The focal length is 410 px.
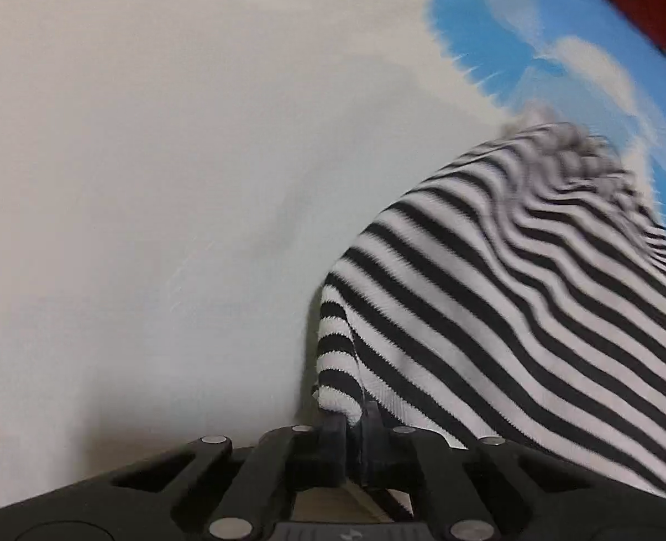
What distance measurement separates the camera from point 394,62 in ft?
0.888

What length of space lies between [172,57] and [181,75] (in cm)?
2.0

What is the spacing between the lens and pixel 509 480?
0.068 m

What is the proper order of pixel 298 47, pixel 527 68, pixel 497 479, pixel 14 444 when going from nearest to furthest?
pixel 497 479 → pixel 14 444 → pixel 298 47 → pixel 527 68

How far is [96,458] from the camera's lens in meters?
0.150

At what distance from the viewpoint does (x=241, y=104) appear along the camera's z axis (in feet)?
0.744

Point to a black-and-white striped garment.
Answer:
(547, 294)

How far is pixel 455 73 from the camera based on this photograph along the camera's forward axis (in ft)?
0.936

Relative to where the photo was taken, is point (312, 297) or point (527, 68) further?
point (527, 68)

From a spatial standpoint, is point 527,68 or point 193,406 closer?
point 193,406

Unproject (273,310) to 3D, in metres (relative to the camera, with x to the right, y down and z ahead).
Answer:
(-0.028, 0.019, 0.192)

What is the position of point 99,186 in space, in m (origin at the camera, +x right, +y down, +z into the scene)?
(-0.124, -0.047, 0.191)

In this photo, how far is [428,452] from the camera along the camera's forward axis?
0.087m

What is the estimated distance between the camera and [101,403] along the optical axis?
0.159m

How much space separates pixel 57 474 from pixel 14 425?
3.3 cm

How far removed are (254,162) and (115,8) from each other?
0.191 meters

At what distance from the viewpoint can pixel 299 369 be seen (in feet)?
0.610

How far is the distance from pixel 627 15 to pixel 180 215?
0.874 metres
